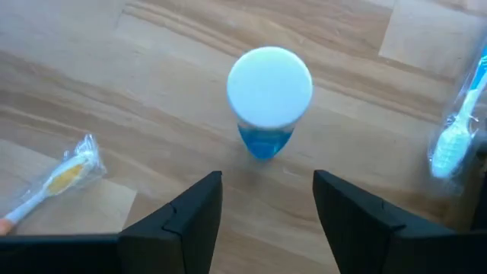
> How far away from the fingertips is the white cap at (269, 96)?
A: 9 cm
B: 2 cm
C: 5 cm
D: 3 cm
C
